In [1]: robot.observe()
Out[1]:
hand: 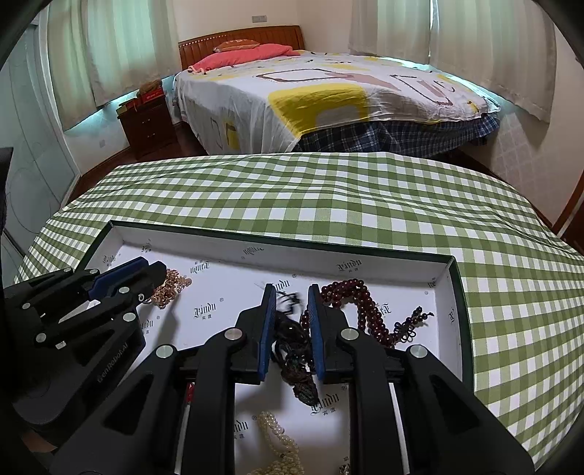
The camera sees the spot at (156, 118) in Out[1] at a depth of 1.488 m.
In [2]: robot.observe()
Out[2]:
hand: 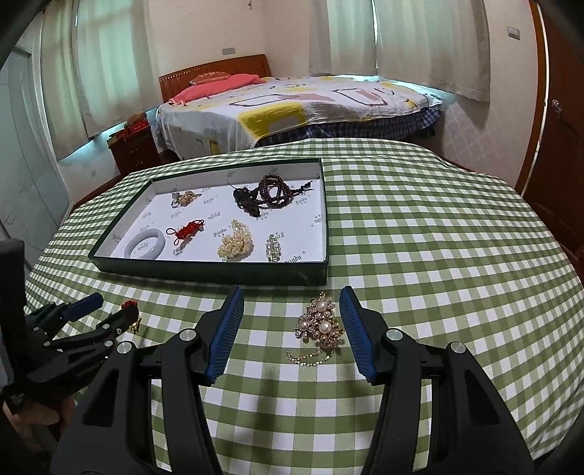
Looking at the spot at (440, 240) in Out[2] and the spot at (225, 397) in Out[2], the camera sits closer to the spot at (225, 397) in Out[2].
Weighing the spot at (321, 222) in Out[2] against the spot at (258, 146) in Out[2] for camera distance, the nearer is the spot at (321, 222) in Out[2].
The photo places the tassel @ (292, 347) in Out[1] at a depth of 0.128 m.
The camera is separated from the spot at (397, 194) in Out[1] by 0.263 m.
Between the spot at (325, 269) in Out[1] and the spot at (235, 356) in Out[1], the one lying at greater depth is the spot at (325, 269) in Out[1].
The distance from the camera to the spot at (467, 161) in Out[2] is 1.198 m.
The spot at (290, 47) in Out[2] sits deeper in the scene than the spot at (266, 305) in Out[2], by 1.677 m.
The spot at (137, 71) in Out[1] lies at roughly 1.274 m from the camera.
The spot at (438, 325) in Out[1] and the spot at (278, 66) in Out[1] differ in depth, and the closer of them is the spot at (438, 325) in Out[1].
